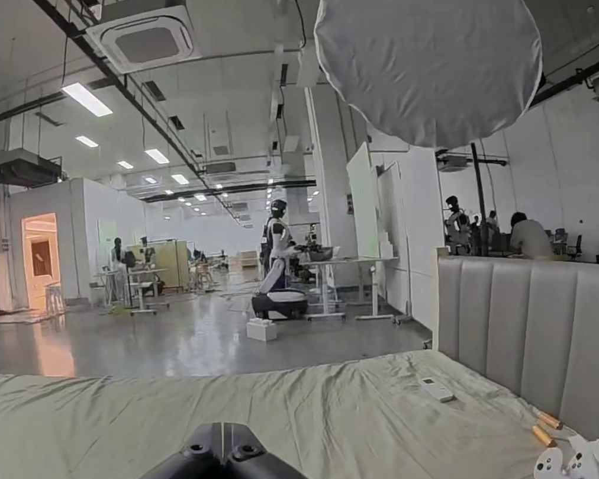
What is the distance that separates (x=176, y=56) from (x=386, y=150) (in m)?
4.69

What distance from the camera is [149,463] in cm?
52.9

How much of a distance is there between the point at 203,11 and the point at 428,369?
20.350ft

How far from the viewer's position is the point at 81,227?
6262mm

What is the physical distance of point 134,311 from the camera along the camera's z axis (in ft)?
17.23

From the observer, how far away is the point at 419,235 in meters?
3.23

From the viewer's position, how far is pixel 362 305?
479.2 centimetres

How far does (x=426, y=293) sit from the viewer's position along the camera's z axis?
3.12 meters

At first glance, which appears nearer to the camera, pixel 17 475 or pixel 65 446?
pixel 17 475

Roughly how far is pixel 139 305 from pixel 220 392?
5.32 metres

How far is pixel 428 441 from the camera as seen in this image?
605mm

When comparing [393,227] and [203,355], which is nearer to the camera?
[203,355]

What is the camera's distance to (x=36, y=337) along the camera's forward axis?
11.856ft

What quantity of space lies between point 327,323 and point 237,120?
21.967 feet

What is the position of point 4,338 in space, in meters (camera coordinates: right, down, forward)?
(-4.211, 1.352, 3.370)

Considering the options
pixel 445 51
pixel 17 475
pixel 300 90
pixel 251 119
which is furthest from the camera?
pixel 251 119

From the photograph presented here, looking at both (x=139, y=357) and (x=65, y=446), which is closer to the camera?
(x=65, y=446)

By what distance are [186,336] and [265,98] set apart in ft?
21.09

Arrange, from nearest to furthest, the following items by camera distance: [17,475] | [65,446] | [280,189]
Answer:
[17,475], [65,446], [280,189]

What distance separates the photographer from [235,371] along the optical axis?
2439mm

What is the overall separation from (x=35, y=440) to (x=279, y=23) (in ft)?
18.68

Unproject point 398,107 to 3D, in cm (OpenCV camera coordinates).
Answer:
(40.5, -52.1, 126.1)

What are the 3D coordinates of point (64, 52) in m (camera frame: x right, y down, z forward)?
(-4.041, -3.700, 4.575)
